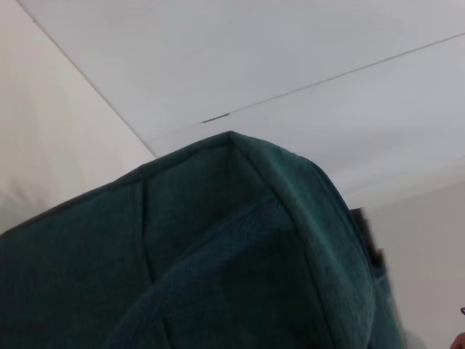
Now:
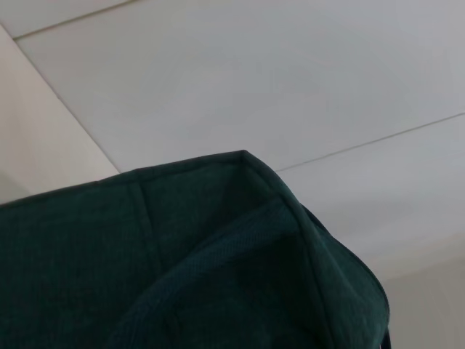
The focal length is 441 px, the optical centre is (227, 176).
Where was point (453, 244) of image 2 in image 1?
[449, 170]
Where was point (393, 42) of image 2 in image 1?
out of view
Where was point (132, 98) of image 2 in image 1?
[113, 20]
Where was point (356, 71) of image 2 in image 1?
out of view
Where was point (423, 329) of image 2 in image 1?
[416, 252]
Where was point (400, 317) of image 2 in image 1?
[394, 241]
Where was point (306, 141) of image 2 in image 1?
[302, 65]
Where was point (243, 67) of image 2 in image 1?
out of view
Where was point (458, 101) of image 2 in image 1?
[462, 19]
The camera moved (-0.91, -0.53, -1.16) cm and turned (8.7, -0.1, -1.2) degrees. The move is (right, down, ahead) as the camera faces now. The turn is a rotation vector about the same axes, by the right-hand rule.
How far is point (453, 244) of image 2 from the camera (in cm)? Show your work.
In image 1: (449, 170)
Lens distortion: small
With the camera's turn undone = (449, 170) rotated by (-8.7, 0.1, 1.2) degrees = (452, 242)
Disparity in y = 242 - 244 = -2 px, too small to triangulate
Depth ≈ 147.1 cm
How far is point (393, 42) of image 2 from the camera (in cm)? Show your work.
In image 1: out of view, so can't triangulate
Depth ≈ 51.7 cm
